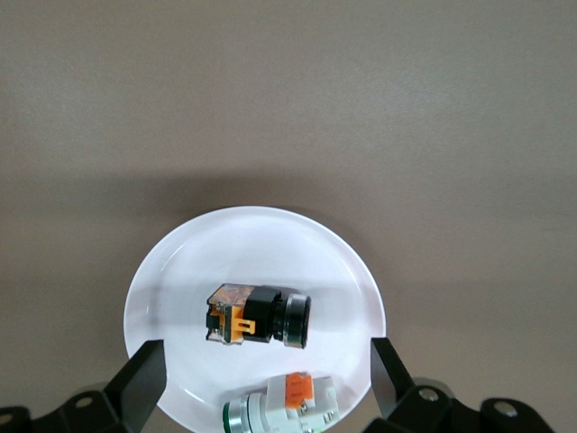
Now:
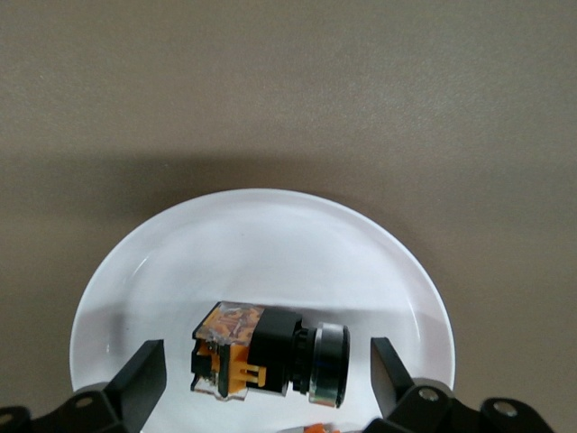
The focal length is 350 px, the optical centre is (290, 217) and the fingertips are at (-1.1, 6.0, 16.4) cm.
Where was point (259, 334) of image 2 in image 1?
[250, 300]
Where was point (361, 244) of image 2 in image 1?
[320, 242]
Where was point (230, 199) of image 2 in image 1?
[230, 213]
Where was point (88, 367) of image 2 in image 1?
[135, 330]
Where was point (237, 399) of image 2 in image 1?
[237, 344]
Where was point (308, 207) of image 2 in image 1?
[285, 218]
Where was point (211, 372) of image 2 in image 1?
[219, 326]
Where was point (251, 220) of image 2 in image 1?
[245, 227]
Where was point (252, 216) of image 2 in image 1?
[246, 224]
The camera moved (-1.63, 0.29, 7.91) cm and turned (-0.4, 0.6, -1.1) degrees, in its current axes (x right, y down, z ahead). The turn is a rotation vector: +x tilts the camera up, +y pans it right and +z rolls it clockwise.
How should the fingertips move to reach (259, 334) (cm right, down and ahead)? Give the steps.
In image 1: (250, 300)
Lens distortion: small
Without the rotation = (250, 300) rotated by (0.4, -0.6, 1.1) degrees = (245, 297)
Disparity in y = 297 - 334 = -37 px
Pixels from centre = 297 - 217 = 80 px
Depth = (focal length * move down - pixels from centre * move ahead) / disparity = (350 * 0.29 - 80 * 7.91) / (-37) = (101.5 - 632.8) / (-37) = -531.3 / (-37) = 14.4 cm
Right of the camera = (x - centre x) * depth / focal length = (259 - 290) * 14.4 / 350 = -1.3 cm
Down from the camera = (y - centre y) * depth / focal length = (334 - 217) * 14.4 / 350 = 4.8 cm
From the fingertips = (right, down, depth) - fingertips = (-1.3, 4.8, 14.4) - (-1.1, 6.0, 16.4) = (-0.2, -1.2, -2.0) cm
Between the fingers? maybe
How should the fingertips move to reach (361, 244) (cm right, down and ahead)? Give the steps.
In image 1: (320, 242)
Lens distortion: small
Without the rotation = (320, 242) rotated by (0.4, -0.6, 1.1) degrees = (316, 240)
Disparity in x = 316 - 361 = -45 px
Pixels from centre = 316 - 290 = 26 px
Depth = (focal length * move right - pixels from centre * move ahead) / disparity = (350 * (-1.63) - 26 * 7.91) / (-45) = (-570.5 - 205.66) / (-45) = -776.16 / (-45) = 17.2 cm
Right of the camera = (x - centre x) * depth / focal length = (361 - 290) * 17.2 / 350 = 3.5 cm
Down from the camera = (y - centre y) * depth / focal length = (244 - 217) * 17.2 / 350 = 1.3 cm
From the fingertips = (right, down, depth) - fingertips = (3.5, 1.3, 17.2) - (-1.1, 6.0, 16.4) = (4.6, -4.7, 0.8) cm
Between the fingers? no
